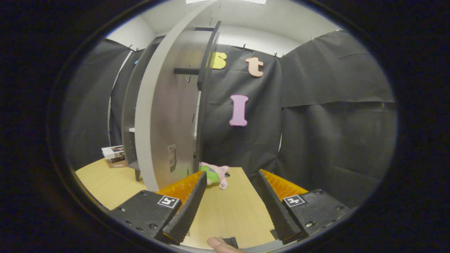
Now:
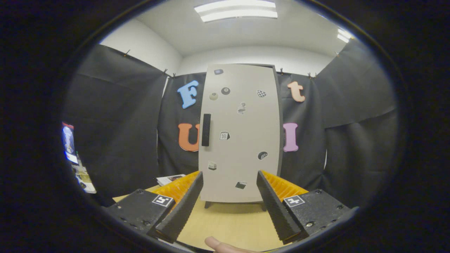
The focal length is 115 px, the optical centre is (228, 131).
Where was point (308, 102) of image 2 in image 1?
[266, 78]
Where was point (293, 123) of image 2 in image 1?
[243, 96]
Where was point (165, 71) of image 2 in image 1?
[130, 46]
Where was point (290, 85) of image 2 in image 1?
[248, 59]
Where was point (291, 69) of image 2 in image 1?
[255, 47]
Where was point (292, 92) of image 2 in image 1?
[249, 66]
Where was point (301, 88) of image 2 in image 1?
[261, 64]
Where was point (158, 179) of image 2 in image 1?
[102, 149]
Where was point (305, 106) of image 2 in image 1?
[262, 82]
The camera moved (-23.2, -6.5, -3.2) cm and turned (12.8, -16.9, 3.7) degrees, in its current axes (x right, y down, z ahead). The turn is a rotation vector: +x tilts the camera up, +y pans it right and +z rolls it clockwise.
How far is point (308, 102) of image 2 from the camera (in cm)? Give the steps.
Match in image 1: (266, 78)
Lens distortion: too large to triangulate
Depth by eye ≈ 102.7 cm
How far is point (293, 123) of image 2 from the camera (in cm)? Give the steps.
Match in image 1: (243, 96)
Lens distortion: too large to triangulate
Depth by eye ≈ 104.6 cm
